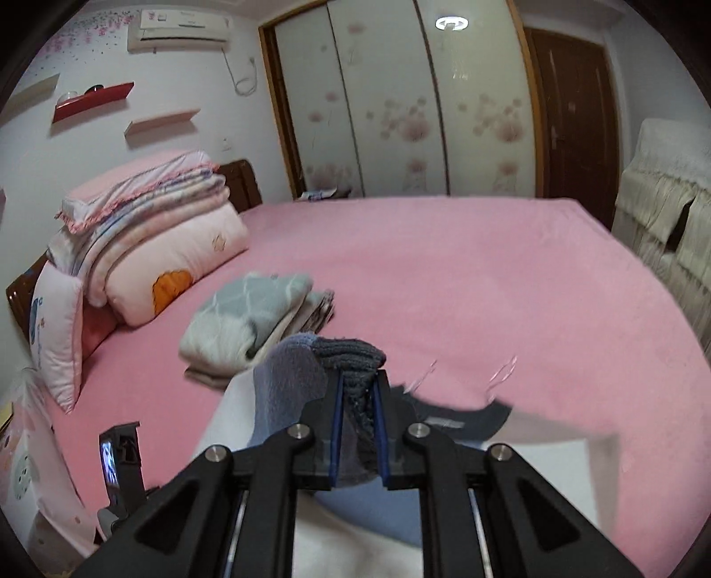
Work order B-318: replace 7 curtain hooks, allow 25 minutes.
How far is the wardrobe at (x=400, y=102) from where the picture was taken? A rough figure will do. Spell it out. one hundred fifty-nine centimetres
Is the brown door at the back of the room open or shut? Shut
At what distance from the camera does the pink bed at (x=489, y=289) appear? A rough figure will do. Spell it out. fifty-four centimetres
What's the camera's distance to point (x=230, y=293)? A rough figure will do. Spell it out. fifty centimetres
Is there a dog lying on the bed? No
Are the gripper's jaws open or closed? Nearly closed, gripping fabric
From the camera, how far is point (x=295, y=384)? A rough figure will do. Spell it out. thirteen centimetres
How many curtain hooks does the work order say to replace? The work order says to replace 7 curtain hooks.
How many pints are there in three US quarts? There are 6 pints in three US quarts.
